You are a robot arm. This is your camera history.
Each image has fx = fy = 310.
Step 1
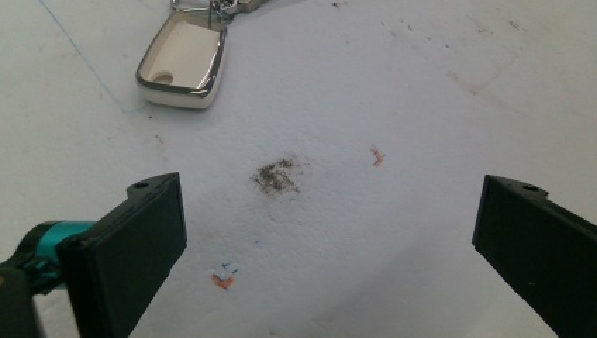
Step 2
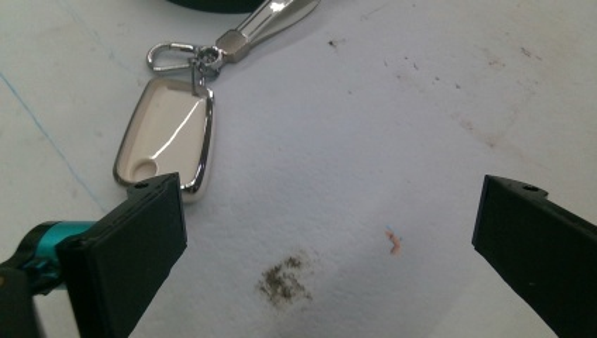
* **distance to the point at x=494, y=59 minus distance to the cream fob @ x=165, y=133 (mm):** 69
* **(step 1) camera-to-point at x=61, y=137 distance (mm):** 154
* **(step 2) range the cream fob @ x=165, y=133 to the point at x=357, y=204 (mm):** 104
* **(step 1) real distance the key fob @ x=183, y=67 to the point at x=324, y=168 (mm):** 96
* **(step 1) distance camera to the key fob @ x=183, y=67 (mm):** 170
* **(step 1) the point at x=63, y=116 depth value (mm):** 160
